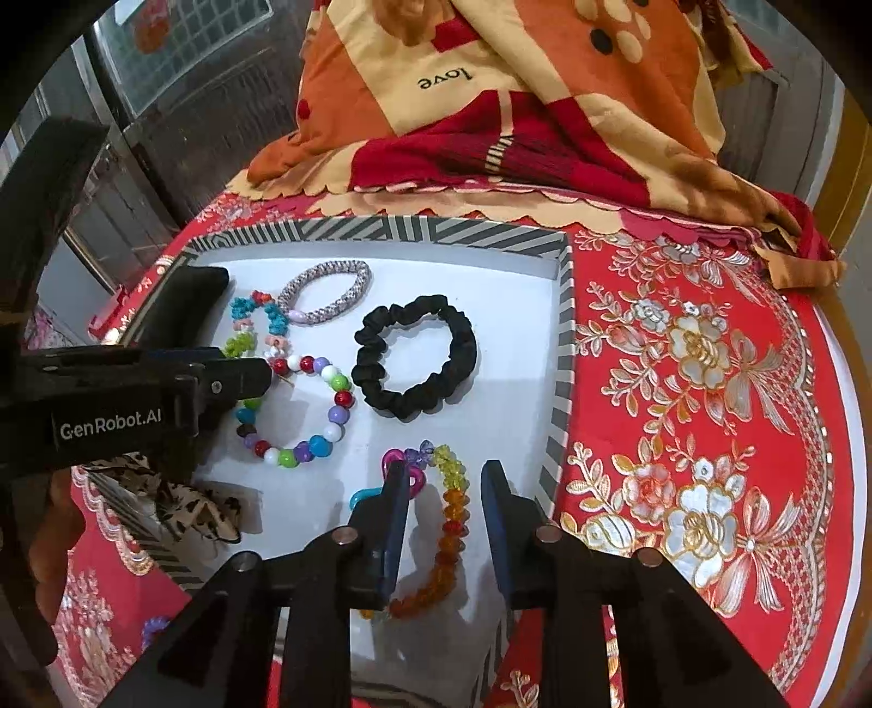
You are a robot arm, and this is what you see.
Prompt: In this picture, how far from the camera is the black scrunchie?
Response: Maybe 166 millimetres.

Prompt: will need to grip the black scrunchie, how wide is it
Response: It measures about 65 millimetres.

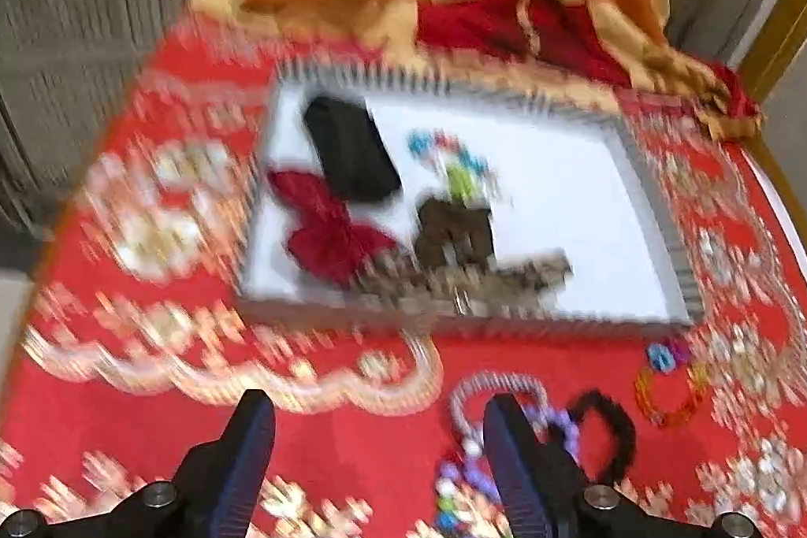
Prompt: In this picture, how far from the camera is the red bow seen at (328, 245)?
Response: Maybe 289 millimetres.

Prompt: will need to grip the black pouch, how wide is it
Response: It measures about 48 millimetres.

